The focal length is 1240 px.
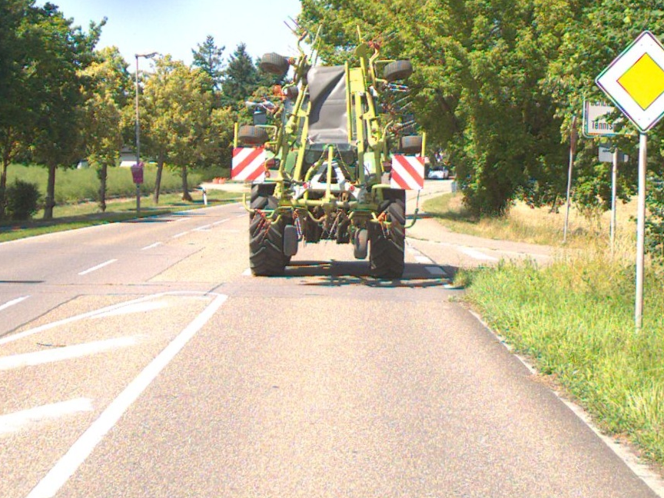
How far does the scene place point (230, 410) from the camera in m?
8.09

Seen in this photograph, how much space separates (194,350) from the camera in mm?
10741

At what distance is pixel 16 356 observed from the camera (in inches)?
410

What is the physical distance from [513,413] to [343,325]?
186 inches

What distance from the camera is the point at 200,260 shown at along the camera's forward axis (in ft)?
73.5

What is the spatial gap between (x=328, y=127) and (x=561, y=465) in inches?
374

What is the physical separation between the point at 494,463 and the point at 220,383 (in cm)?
293

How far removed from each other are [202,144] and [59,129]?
23.3 meters

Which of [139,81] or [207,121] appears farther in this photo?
[207,121]

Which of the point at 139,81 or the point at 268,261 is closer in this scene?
the point at 268,261

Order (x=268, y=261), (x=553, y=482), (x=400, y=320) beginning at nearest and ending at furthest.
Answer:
(x=553, y=482) → (x=400, y=320) → (x=268, y=261)

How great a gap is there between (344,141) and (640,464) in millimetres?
9592

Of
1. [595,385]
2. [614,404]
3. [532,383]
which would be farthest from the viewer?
[532,383]

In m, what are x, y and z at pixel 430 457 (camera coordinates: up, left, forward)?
(-1.09, -0.54, 6.88)

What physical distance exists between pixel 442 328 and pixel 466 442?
202 inches

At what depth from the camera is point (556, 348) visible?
9866mm

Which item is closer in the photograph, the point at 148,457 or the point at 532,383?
the point at 148,457

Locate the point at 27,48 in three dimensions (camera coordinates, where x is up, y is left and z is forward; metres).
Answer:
(6.82, 10.83, 44.02)

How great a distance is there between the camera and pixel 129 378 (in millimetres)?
9323

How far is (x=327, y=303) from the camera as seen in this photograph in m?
14.6

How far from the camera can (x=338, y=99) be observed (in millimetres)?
15847

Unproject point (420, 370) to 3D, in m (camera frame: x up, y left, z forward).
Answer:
(-0.90, -0.70, 9.79)

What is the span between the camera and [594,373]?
894cm
